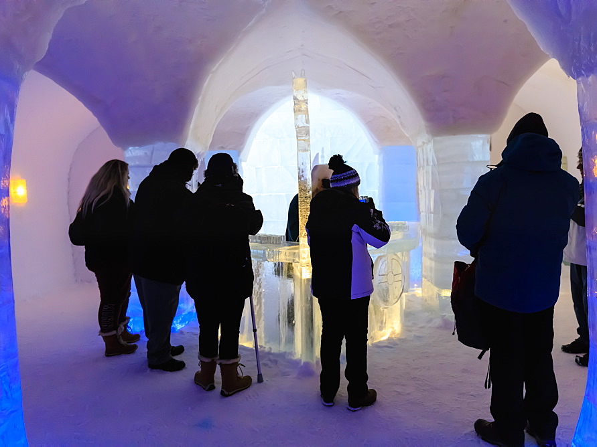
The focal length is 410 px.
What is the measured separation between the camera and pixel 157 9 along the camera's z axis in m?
3.49

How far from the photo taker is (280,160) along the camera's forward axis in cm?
1030

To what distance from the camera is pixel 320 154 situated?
10.0m

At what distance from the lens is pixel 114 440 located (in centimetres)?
228

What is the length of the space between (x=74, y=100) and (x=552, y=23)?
576 centimetres

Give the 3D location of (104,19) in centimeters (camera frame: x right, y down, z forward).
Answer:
(-163, -172, 349)

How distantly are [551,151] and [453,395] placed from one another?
1.68 metres

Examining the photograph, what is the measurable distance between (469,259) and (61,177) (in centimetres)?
590

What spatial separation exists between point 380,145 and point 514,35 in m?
5.38

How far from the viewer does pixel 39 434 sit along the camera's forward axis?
7.77 feet

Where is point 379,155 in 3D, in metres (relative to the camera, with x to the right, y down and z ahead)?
(1.82, -1.52, 9.21)

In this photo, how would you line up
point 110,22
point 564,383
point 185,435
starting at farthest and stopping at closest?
point 110,22, point 564,383, point 185,435

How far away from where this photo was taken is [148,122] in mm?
4025

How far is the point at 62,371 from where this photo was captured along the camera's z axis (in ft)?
10.7

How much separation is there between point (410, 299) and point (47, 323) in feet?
13.9

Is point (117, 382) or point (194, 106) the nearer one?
point (117, 382)

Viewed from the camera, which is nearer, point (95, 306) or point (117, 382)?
point (117, 382)

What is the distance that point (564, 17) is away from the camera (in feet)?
5.80

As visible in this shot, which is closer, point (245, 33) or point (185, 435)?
point (185, 435)

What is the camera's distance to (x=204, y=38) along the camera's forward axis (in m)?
3.71

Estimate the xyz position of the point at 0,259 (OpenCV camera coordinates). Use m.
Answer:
(-1.22, 0.15, 1.71)

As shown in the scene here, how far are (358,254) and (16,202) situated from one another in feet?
17.2

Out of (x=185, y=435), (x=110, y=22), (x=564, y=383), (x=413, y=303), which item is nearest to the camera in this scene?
(x=185, y=435)
